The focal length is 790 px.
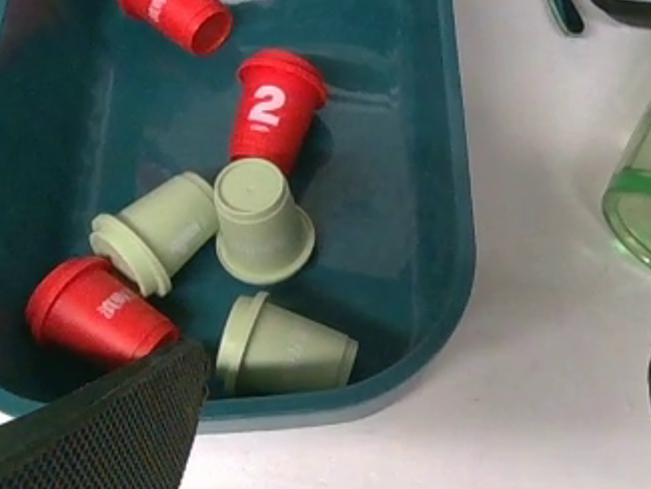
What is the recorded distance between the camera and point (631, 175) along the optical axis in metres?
0.261

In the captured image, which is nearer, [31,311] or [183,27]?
[31,311]

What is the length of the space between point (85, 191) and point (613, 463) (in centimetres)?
23.0

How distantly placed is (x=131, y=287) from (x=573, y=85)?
0.668ft

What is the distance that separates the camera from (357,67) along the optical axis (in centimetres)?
35.0

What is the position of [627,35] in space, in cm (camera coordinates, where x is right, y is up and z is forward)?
(13.8, 9.6, 34.8)

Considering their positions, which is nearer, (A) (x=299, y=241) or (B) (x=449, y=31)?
(B) (x=449, y=31)

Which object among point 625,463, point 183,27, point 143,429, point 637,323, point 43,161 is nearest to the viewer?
point 143,429

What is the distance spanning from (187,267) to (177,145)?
5.9cm

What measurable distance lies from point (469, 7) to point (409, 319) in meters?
0.159

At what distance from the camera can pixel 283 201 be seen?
0.278 m

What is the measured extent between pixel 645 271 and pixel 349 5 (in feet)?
0.588

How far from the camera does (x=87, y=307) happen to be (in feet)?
0.913

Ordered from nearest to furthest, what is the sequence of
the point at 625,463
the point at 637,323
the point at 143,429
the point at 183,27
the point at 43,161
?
the point at 143,429 < the point at 625,463 < the point at 637,323 < the point at 43,161 < the point at 183,27

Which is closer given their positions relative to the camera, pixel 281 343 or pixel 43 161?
pixel 281 343

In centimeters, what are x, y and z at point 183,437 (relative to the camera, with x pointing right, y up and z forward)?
(-2.5, -3.4, 14.3)

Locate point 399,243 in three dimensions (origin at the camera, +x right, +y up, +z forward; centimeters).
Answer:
(3.0, 0.0, 30.9)

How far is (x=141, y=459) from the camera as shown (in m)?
0.123

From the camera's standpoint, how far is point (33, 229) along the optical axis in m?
0.299

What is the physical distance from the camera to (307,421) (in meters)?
0.243

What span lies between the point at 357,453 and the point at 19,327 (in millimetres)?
122

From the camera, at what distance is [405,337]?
291 mm

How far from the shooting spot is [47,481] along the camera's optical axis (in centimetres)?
9.4
